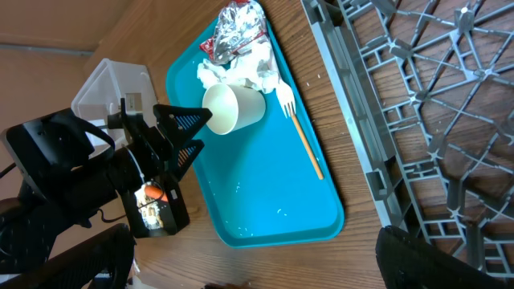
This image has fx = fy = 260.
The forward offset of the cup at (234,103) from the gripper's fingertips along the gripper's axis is 29 cm.
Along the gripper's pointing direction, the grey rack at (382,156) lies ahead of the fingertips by 18 cm.
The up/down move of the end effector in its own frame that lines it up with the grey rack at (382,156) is 6 cm down.
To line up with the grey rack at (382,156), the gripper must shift right.
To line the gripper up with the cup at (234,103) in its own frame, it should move 3 cm to the left and 3 cm down.
